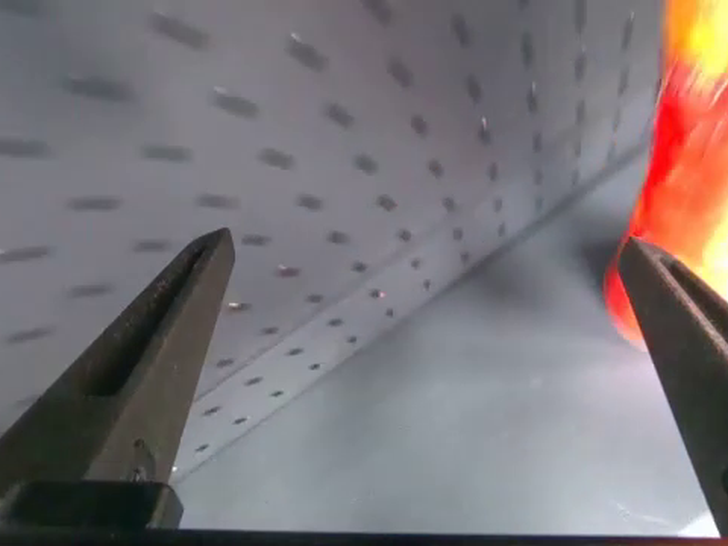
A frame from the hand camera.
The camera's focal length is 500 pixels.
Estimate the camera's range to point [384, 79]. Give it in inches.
6.1in
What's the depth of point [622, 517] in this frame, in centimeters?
19.9cm
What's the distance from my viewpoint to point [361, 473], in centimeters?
23.9cm
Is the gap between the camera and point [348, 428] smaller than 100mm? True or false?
False
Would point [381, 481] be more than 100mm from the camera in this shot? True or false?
True
